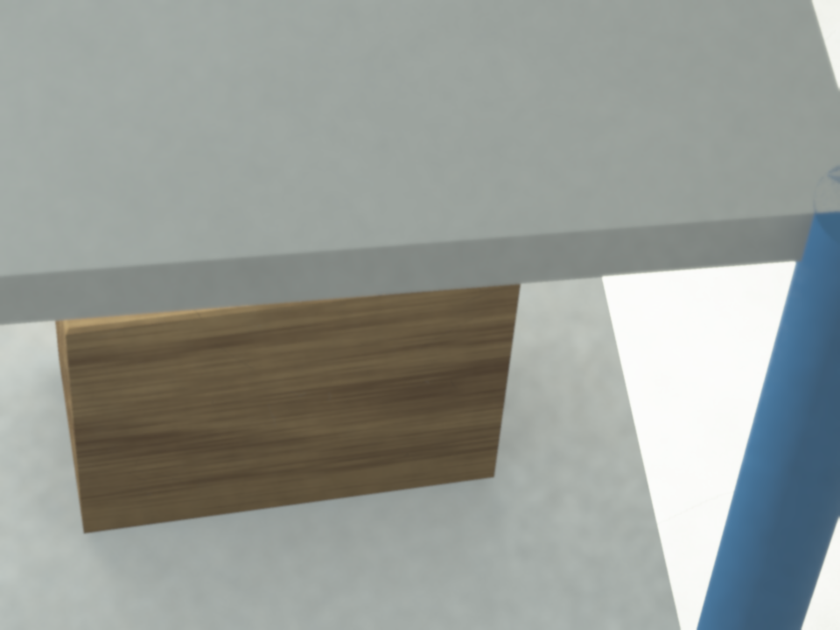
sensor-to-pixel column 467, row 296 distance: 20.8 inches
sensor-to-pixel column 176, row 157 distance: 15.9 inches
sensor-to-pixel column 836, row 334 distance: 16.4 inches
